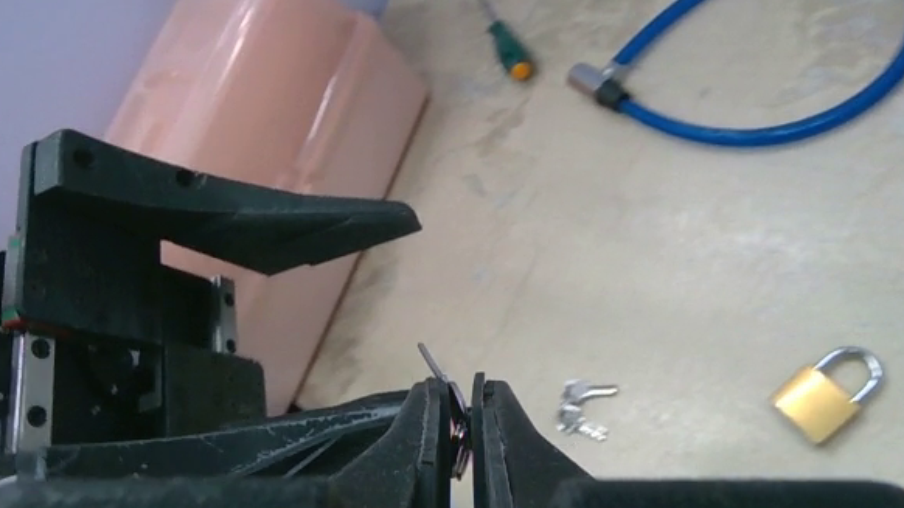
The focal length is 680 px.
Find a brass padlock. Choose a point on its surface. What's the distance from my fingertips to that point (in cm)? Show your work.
Where the fingertips would meet: pixel (465, 374), depth: about 14.8 cm
Brass padlock: pixel (811, 400), depth: about 37.9 cm
Ahead = object depth - fingertip depth = 37.9 - 14.8 = 23.1 cm
Right of the fingertips: about 19.3 cm
Down from the fingertips: about 5.6 cm
Total distance = sqrt(ahead^2 + right^2 + down^2) = sqrt(23.1^2 + 19.3^2 + 5.6^2) = 30.6 cm
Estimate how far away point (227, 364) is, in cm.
25.3
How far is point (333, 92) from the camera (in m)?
0.616
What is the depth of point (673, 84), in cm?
53.7
